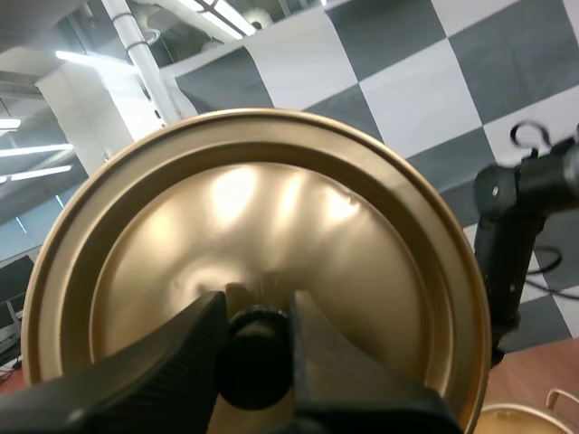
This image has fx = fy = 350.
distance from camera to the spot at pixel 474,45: 22.1 inches.
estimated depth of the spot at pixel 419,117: 23.8 inches.
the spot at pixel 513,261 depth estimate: 13.5 inches.
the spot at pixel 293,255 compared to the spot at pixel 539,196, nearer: The spot at pixel 293,255.
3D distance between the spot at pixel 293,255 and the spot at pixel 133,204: 2.7 inches.
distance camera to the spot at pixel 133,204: 5.7 inches.
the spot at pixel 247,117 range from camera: 5.8 inches.
